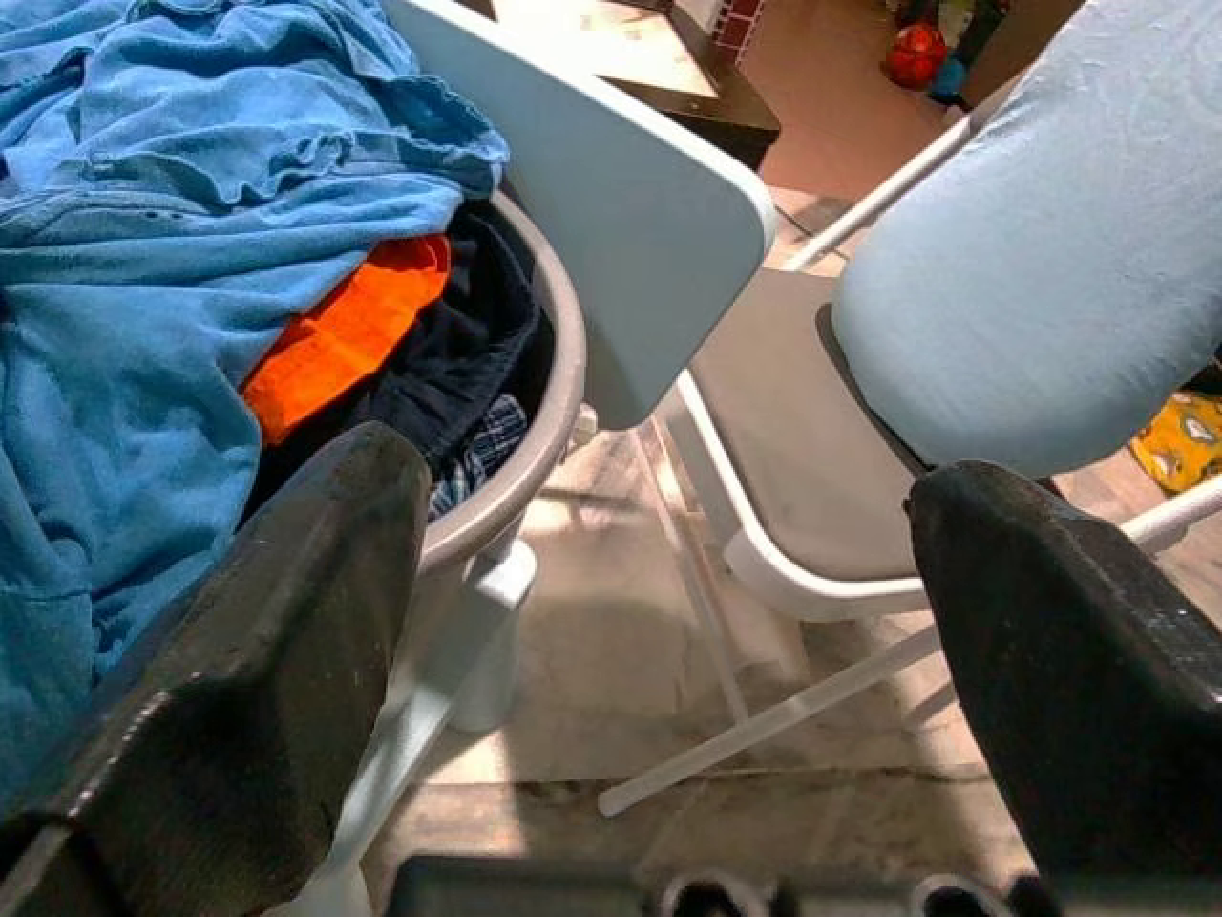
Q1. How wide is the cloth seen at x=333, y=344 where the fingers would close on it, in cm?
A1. 2.8 centimeters

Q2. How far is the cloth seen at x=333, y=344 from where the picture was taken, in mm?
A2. 262 millimeters

